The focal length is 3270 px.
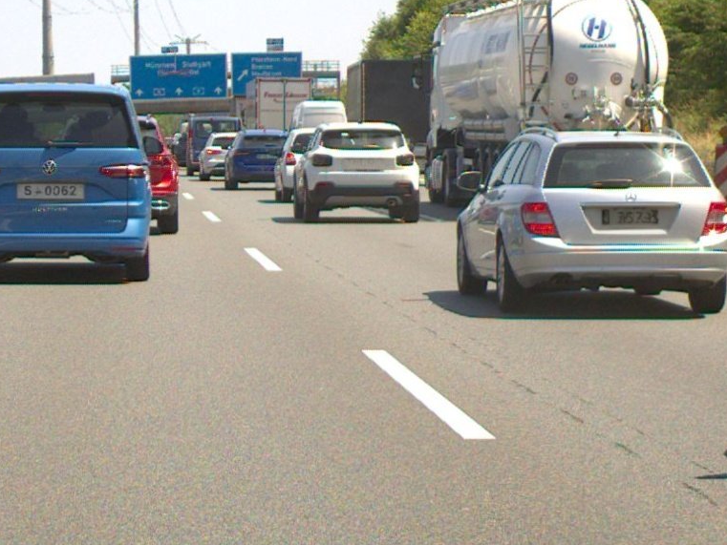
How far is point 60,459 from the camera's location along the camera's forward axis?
1457 cm

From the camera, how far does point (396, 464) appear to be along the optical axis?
47.2 ft

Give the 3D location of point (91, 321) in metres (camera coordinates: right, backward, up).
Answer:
(-2.03, -24.40, -0.36)

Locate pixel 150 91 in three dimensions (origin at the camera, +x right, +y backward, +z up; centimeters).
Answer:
(-197, -3022, 167)

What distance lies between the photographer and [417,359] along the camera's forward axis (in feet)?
67.3

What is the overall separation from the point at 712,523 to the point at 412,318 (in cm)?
1281

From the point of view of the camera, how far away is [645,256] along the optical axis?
24733mm

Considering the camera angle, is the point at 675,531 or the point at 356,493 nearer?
the point at 675,531

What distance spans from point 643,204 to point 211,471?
1114 cm

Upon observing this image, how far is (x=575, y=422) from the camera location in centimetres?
1636

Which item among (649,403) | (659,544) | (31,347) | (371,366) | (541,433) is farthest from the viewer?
(31,347)

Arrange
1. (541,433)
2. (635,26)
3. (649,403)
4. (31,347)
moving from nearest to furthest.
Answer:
(541,433)
(649,403)
(31,347)
(635,26)

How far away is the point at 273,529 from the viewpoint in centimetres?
1218

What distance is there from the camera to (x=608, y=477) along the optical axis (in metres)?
13.9

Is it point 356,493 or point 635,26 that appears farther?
point 635,26

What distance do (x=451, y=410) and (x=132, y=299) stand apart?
10.5m

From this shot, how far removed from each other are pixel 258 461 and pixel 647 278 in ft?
34.7

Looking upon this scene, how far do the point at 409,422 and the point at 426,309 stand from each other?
31.4 feet

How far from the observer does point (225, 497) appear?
521 inches

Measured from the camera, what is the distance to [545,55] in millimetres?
51008

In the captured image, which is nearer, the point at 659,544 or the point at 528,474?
the point at 659,544

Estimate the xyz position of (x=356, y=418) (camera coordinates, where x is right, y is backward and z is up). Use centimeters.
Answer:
(-3, -1642, -73)

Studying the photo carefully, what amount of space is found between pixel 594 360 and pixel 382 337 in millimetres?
2517
